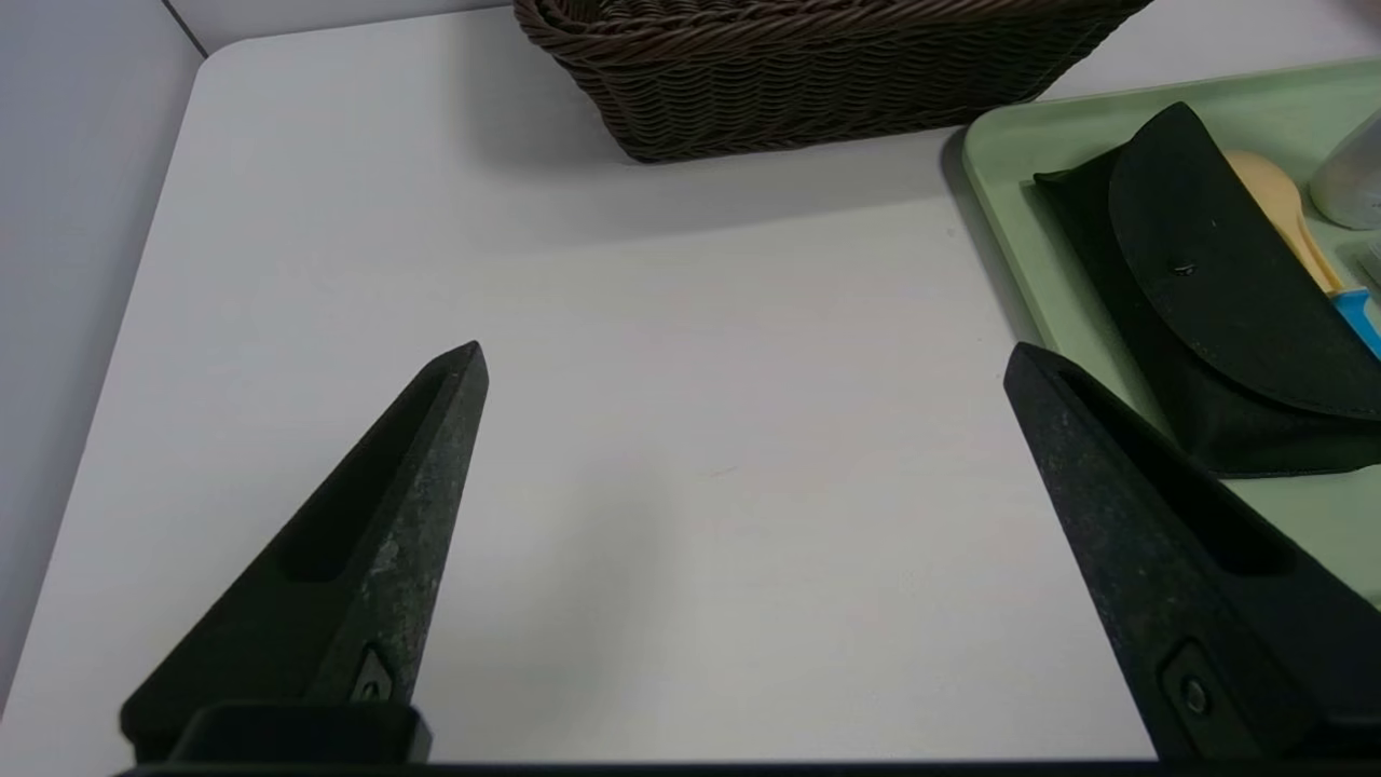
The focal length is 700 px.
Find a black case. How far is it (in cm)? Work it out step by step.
Location: (1209, 291)
Endpoints: (1131, 137), (1319, 473)
Span in the image = sqrt((1319 - 1131)^2 + (473 - 137)^2) = 385 px
True span: about 15.8 cm
Distance = focal length * true span / span in the image = 700 * 15.8 / 385 = 28.7 cm
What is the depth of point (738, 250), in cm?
34.2
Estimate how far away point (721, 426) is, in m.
0.298
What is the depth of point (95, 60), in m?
0.357
